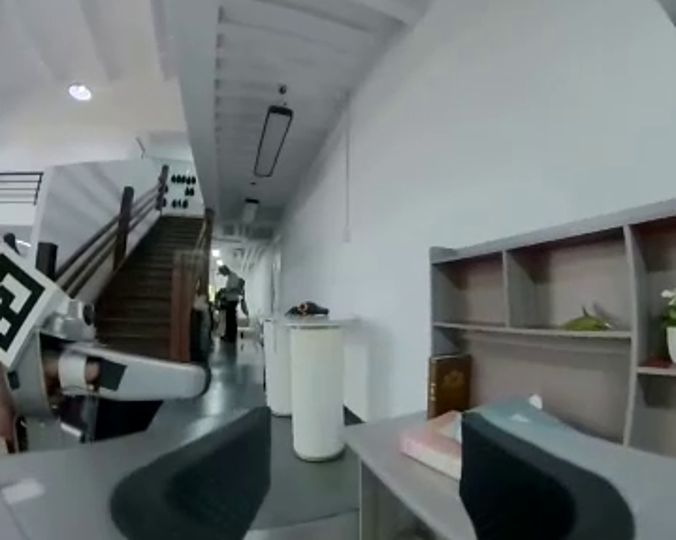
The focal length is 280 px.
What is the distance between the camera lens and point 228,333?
201.75 inches

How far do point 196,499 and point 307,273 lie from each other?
3010 mm

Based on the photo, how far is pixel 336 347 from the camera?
1494 mm

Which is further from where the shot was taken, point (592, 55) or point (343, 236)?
point (343, 236)

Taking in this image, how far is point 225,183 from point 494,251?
3863mm

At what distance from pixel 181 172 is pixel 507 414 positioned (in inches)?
248.13

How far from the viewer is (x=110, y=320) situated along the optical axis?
287.6 centimetres

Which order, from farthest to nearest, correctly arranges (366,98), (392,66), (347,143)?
(347,143) → (366,98) → (392,66)

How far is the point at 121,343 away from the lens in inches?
105.72

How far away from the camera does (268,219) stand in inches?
193.59

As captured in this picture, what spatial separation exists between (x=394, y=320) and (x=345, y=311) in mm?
653

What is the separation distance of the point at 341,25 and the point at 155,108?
2640 mm

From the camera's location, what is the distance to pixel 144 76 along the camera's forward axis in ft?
7.774

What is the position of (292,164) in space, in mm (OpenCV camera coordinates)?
(-557, -1277, 3331)

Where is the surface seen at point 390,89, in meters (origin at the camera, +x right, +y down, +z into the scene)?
(0.305, -1.103, 1.542)

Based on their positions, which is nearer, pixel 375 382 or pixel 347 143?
pixel 375 382

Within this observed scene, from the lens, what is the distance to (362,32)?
5.180 ft

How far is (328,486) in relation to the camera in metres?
1.112

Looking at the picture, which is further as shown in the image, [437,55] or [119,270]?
[119,270]

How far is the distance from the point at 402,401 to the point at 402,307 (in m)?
0.476

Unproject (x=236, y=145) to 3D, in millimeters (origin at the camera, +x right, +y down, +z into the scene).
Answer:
(-1129, -1362, 2926)

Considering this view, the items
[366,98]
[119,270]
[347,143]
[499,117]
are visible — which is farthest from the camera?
[119,270]

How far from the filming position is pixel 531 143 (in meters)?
0.710
